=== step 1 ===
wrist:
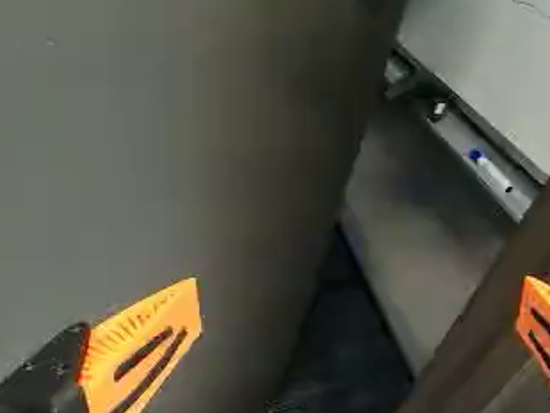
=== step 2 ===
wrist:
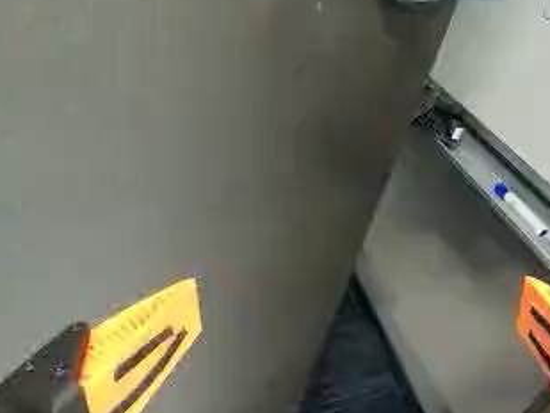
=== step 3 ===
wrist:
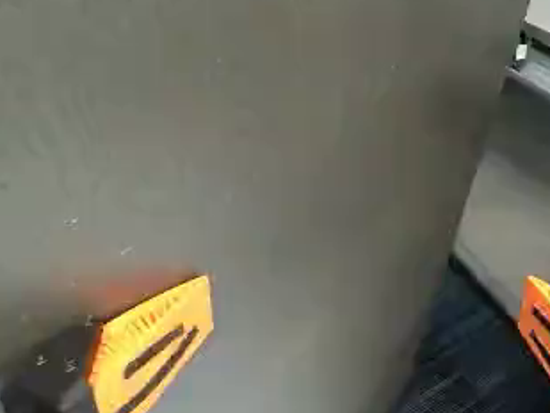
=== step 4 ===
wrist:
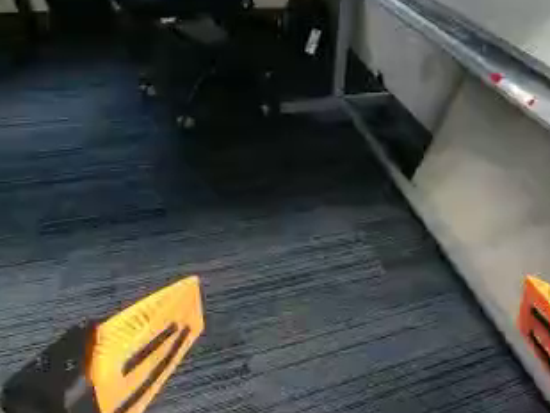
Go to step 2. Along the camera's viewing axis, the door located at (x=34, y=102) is 9 in out.
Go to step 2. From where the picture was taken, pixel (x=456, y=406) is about 41 in away.
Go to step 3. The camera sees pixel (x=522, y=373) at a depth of 39 in.
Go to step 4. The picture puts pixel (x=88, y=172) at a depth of 69 in.
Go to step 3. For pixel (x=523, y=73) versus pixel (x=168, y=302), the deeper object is pixel (x=523, y=73).
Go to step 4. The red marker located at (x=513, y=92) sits 30 in from the camera.
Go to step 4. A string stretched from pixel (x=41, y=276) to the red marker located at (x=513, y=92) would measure 53 in.
